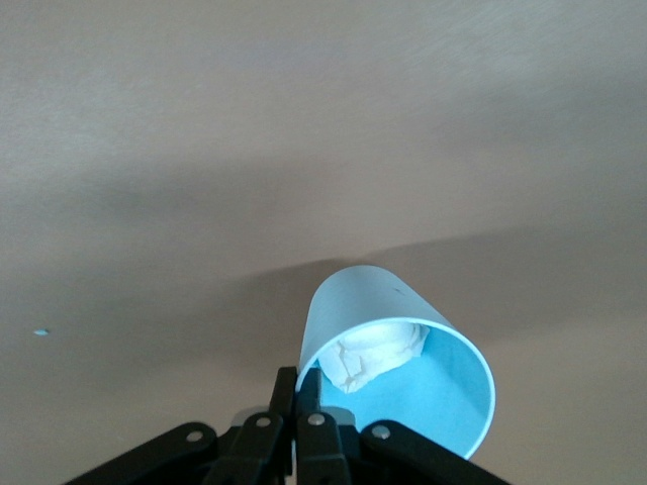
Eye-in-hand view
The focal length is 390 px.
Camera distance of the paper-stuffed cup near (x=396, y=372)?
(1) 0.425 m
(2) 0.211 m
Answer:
(2)
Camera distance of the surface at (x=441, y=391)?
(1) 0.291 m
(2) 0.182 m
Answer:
(2)
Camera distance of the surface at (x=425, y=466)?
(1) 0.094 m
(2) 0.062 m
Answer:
(1)
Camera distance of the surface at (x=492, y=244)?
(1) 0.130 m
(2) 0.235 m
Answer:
(2)
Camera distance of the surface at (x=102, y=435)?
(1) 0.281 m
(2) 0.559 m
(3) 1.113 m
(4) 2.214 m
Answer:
(1)
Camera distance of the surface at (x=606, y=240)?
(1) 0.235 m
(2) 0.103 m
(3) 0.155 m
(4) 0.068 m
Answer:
(1)
